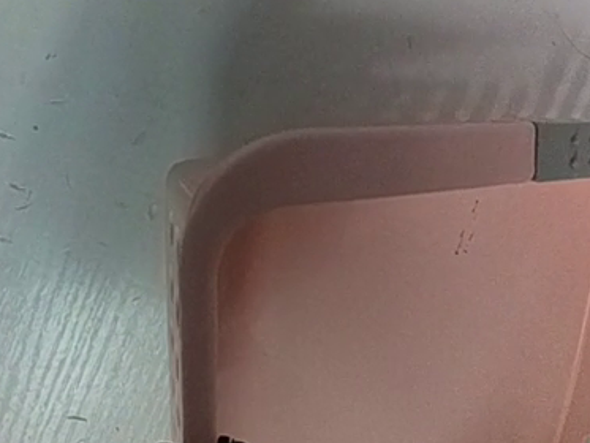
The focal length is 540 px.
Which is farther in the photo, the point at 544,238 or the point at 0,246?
the point at 544,238

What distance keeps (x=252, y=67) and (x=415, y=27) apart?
2.45 inches

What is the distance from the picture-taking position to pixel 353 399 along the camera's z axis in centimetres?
19.8

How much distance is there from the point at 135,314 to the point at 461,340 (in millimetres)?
126

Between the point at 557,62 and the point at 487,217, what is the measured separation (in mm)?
73

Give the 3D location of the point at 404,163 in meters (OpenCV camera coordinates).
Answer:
(0.018, -0.009, 0.090)

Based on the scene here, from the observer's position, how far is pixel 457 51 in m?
0.19

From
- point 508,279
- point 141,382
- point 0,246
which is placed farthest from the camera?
point 508,279

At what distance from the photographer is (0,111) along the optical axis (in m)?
0.15

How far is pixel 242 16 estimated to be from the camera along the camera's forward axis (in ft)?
0.55

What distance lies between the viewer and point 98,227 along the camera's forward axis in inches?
6.64

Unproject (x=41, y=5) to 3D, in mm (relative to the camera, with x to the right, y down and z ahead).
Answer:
(-79, -69, 149)

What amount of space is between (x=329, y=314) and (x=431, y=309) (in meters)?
0.04

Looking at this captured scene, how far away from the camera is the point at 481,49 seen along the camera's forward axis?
194mm

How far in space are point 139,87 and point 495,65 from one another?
0.13 metres

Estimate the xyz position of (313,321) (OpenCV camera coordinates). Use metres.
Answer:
(0.007, 0.034, 0.185)

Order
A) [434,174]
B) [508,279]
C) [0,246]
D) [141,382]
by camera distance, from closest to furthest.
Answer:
[434,174]
[0,246]
[141,382]
[508,279]

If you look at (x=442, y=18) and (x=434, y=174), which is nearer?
(x=434, y=174)

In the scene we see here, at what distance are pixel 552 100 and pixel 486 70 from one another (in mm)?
37

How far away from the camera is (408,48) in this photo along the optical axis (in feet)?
0.61

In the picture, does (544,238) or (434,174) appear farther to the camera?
(544,238)

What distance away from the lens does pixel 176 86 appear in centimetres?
16.7

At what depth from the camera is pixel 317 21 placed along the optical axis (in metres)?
0.17
